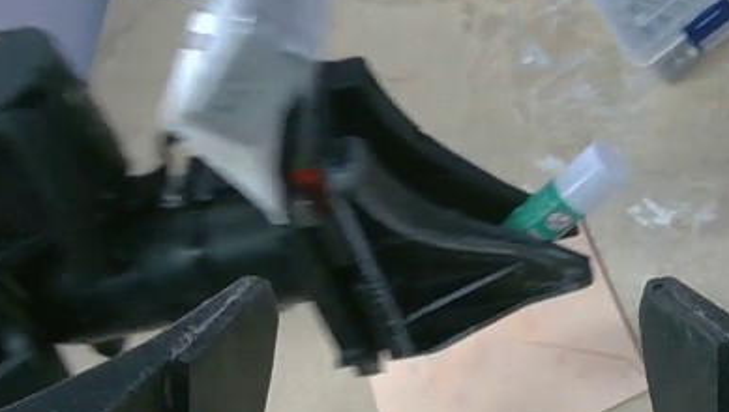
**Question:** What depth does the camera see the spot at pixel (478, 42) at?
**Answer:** Approximately 513 millimeters.

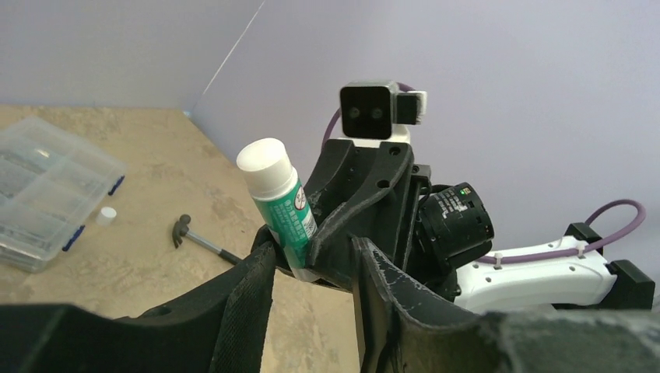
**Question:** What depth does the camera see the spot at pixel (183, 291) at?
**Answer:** Approximately 482 millimeters.

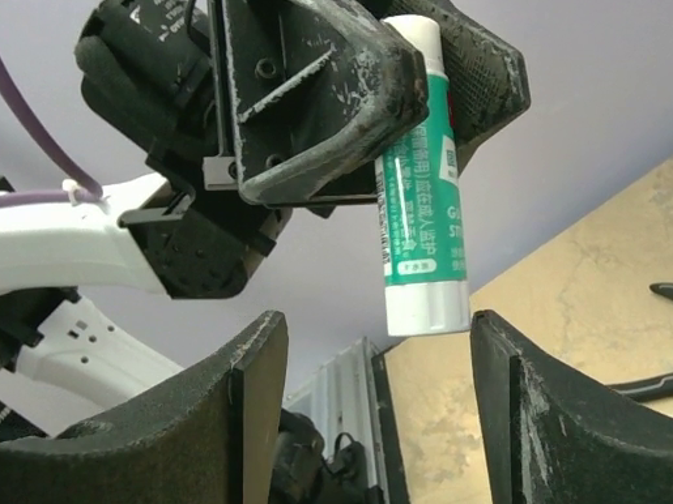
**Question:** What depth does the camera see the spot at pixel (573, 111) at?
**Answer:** Approximately 675 millimeters.

